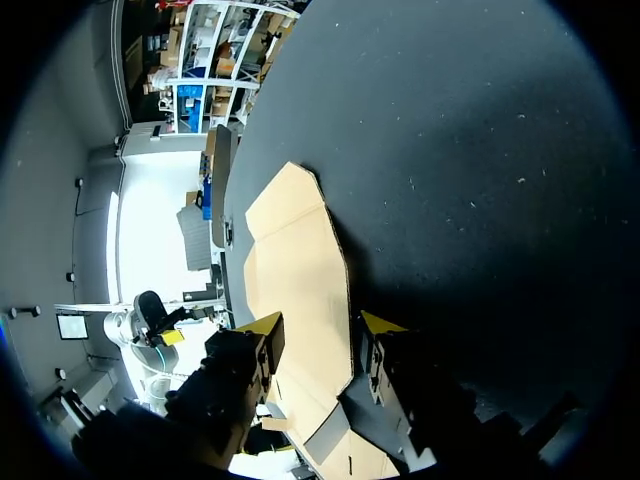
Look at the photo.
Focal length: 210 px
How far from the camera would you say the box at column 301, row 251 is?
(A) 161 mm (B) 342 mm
(A)

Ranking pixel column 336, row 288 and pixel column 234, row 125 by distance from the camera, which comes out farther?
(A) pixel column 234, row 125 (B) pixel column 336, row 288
(A)

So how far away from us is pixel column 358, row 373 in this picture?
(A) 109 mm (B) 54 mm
(A)

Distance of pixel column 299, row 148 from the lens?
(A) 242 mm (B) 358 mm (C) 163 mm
(C)

